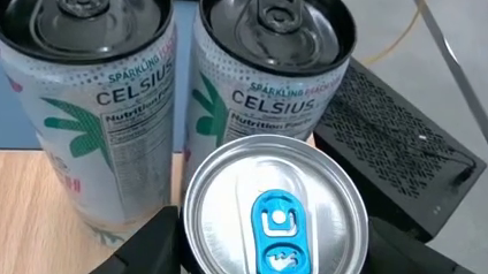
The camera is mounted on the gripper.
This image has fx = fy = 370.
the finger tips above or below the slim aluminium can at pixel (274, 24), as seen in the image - below
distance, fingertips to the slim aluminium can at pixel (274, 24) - 7 cm
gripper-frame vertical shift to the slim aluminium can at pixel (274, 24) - 6 cm up
